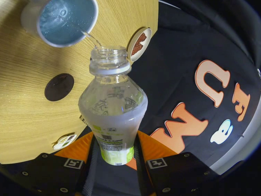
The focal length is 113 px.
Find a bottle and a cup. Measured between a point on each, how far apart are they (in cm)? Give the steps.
Bottle: pixel (114, 107), depth ~ 8.1 cm
Cup: pixel (61, 18), depth ~ 14.4 cm
Difference in the image plane ~ 17.5 cm
Depth difference = 14.4 - 8.1 = 6.3 cm
Distance = sqrt(difference in the image plane**2 + depth difference**2) = sqrt(17.5**2 + 6.3**2) = 18.6 cm
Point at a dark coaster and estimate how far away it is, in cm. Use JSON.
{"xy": [59, 86], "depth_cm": 31.9}
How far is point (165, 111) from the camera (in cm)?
61.3
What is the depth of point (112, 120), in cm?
7.9
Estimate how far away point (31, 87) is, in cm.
22.2
